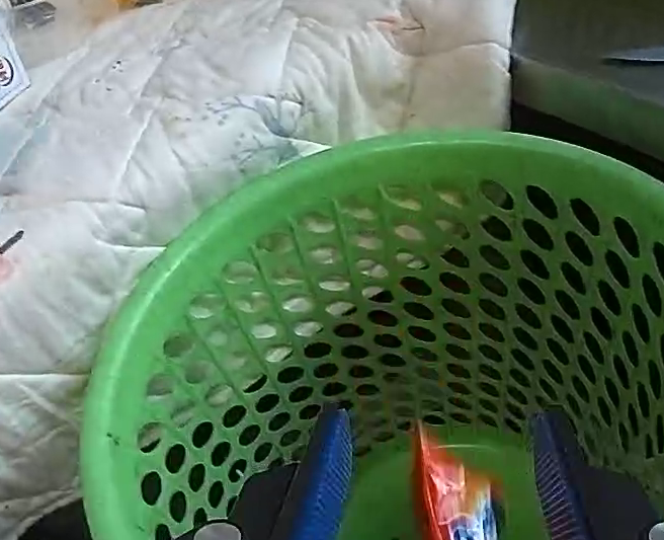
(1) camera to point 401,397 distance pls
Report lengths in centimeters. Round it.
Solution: 40 centimeters
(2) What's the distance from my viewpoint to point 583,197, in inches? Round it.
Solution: 11 inches
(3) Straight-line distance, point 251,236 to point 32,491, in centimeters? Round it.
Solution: 17 centimeters
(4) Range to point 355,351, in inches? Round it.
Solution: 14 inches
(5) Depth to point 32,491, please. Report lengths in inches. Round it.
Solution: 10 inches
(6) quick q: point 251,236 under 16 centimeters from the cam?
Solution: no
